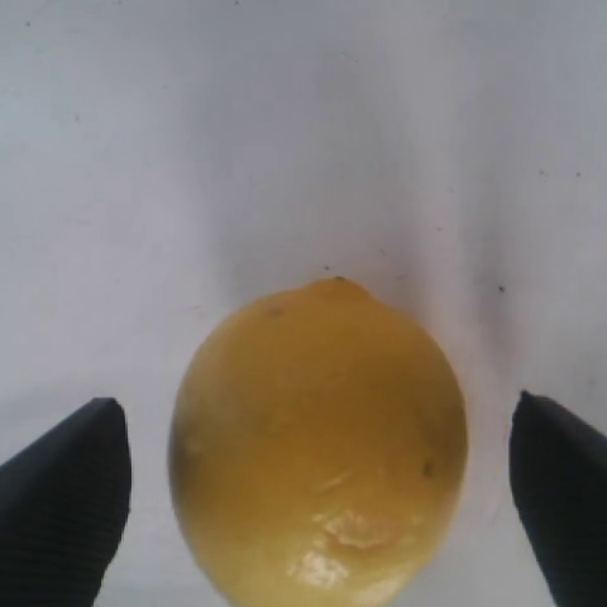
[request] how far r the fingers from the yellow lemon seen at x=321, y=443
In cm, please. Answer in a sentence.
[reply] The separation between the fingertips and the yellow lemon seen at x=321, y=443 measures 2.9 centimetres.
